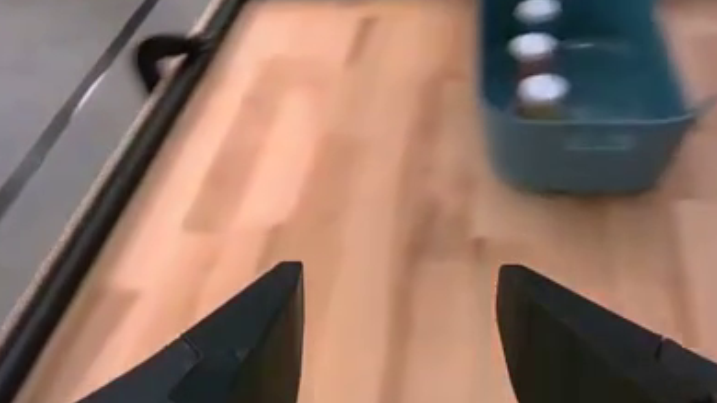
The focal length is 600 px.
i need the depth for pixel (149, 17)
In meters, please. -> about 2.394 m
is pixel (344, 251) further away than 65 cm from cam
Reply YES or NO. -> NO
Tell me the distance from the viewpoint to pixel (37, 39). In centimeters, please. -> about 239.9 cm
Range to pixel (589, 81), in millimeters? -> about 504 mm
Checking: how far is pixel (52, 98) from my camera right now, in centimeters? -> about 210.6 cm
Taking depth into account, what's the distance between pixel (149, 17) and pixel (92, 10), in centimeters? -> about 31.6 cm
